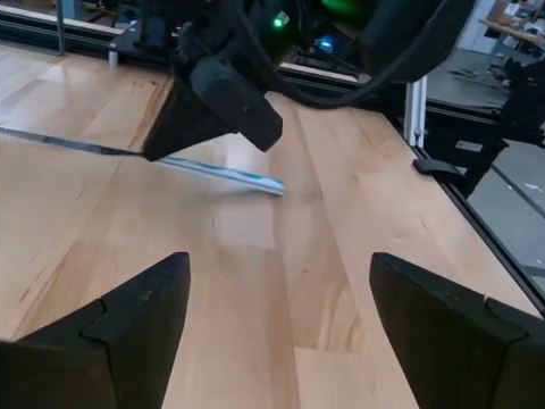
Question: Estimate depth: point (493, 67).
Answer: 455.7 cm

Question: Which is the more faraway one, point (263, 178) or point (266, 22)?
Answer: Point (263, 178)

Question: Measure the straight-line distance from point (266, 22) to point (493, 67).
Answer: 529.1 cm

Question: Point (395, 173) vs point (319, 392): how much deeper into the scene is the first?
Answer: 23.6 cm

